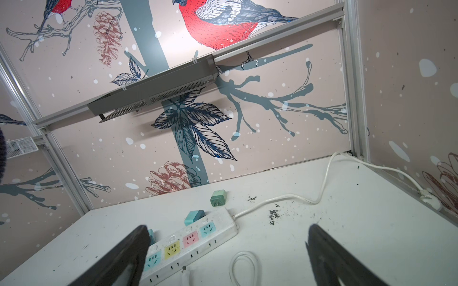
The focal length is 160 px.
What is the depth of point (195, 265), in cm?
33.4
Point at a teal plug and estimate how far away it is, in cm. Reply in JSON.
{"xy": [218, 197], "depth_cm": 49.1}
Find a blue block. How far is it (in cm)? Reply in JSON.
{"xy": [196, 215], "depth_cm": 43.9}
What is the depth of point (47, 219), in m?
0.659
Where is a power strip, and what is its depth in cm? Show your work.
Pixel: (177, 250)
Opposite edges: (174, 233), (192, 262)
Apparent span = sqrt((192 - 174)^2 + (262 - 233)^2) = 34 px
Physical span ≈ 7.9 cm
Depth = focal length * physical span / apparent span = 160 * 7.9 / 34 = 37.2 cm
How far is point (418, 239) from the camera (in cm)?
25.8
